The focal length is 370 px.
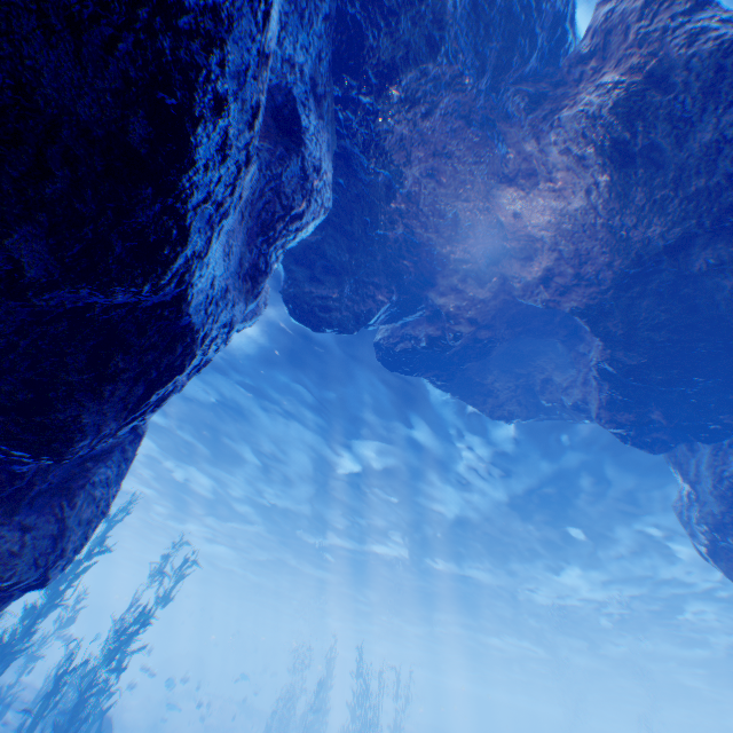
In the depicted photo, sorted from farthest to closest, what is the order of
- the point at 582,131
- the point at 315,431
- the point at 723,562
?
the point at 315,431, the point at 723,562, the point at 582,131

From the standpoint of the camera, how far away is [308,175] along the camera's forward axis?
4.21 meters

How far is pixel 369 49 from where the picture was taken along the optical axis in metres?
4.20

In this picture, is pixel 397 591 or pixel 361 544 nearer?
pixel 361 544

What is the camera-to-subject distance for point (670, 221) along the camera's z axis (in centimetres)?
448

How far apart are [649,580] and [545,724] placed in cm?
8596

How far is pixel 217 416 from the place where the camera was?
54.2 ft

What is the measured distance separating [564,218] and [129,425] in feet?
19.1

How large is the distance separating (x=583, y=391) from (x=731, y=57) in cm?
577

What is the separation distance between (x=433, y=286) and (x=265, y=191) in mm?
4454

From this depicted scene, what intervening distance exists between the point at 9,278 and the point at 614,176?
19.0 feet

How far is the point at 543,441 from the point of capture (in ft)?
41.3

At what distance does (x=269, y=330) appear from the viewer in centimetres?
1183

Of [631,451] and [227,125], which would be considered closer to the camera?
[227,125]

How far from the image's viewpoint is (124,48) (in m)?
1.49

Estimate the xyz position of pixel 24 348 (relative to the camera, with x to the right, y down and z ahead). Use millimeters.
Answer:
(-1929, -100, 2068)

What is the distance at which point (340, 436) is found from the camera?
50.4ft

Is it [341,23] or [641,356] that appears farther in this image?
[641,356]

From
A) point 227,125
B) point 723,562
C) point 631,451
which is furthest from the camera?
point 631,451

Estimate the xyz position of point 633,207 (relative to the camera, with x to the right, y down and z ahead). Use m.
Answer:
(3.36, -1.99, 4.61)

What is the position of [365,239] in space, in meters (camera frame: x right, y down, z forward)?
(-0.01, -2.28, 6.59)

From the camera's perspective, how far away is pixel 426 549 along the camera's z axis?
22.0 m

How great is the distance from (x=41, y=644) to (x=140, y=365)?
17.5m
